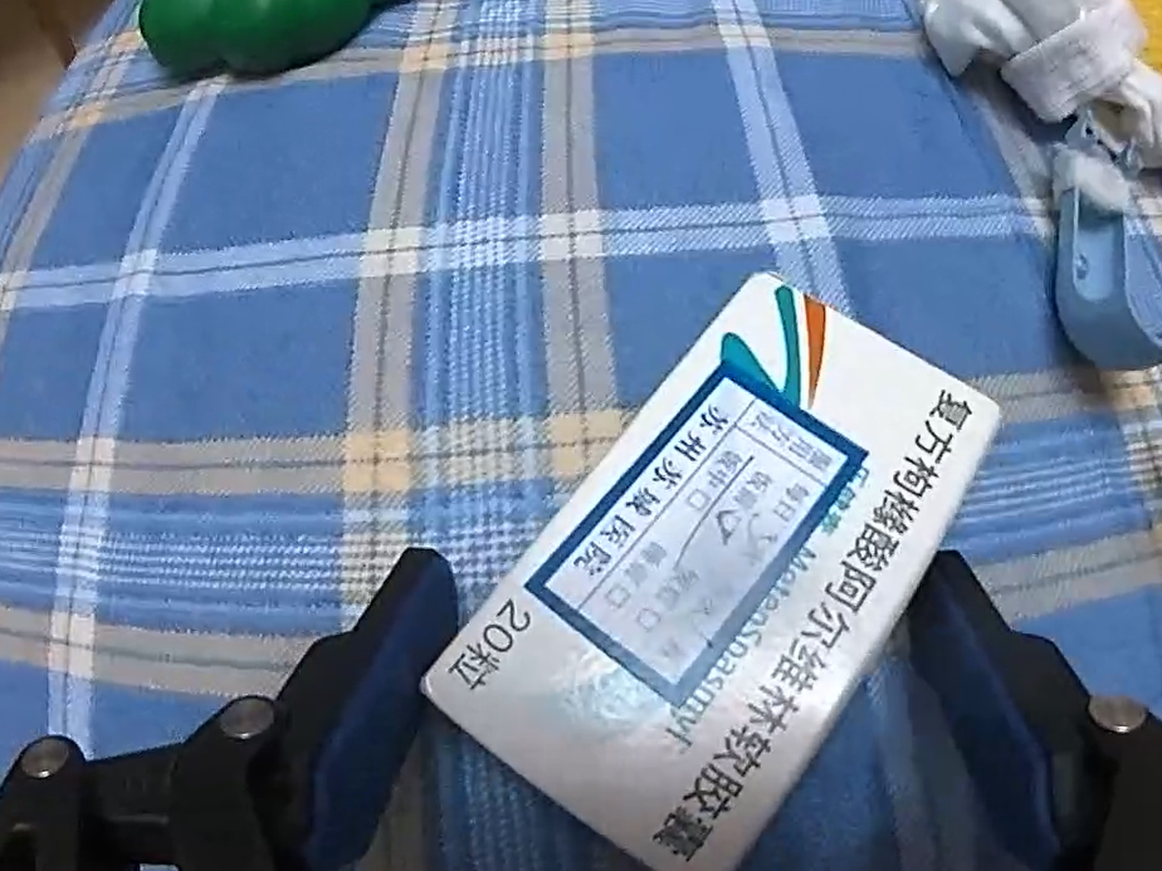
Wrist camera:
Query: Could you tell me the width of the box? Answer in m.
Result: 0.049 m.
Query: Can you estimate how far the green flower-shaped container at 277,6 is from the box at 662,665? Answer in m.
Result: 0.184 m.
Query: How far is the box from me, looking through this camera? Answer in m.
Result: 0.098 m.
